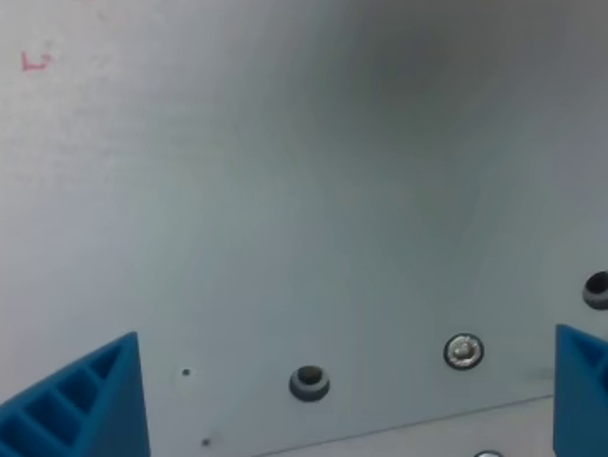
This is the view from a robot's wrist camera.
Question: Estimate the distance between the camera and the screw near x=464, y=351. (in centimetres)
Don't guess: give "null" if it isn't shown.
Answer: 45.8

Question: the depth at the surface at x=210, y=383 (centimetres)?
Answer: 46.3

